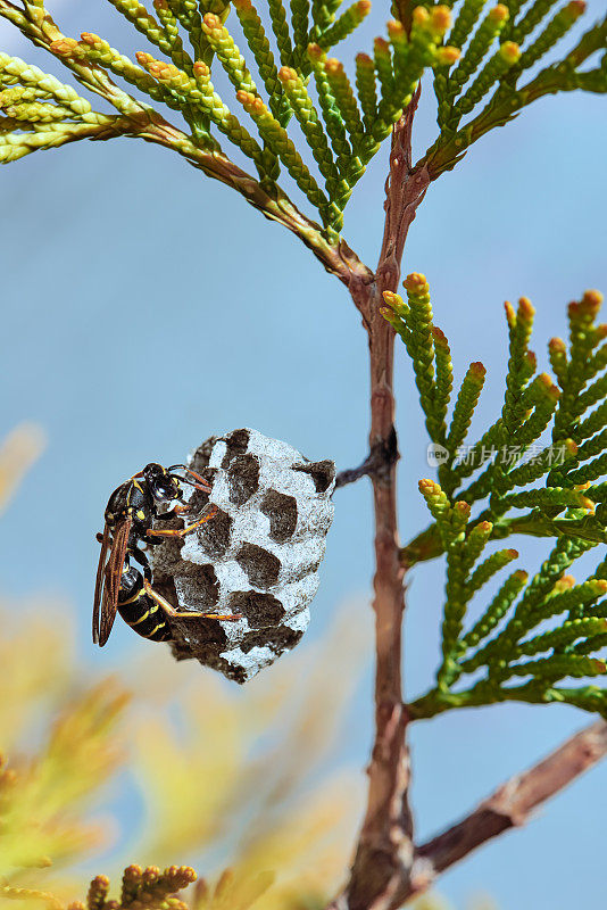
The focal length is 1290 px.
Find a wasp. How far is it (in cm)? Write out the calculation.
Pixel: (132, 544)
Edges: (100, 646), (159, 464)
Span in pixels = √((159 − 100)² + (646 − 464)²) = 191 px
Physical span ≈ 1.6 cm
Depth = focal length × physical span ÷ span in pixels = 1290 × 1.6 ÷ 191 = 10.8 cm
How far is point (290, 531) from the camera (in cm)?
10.3
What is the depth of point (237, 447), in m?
0.11
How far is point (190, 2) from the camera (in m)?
0.11
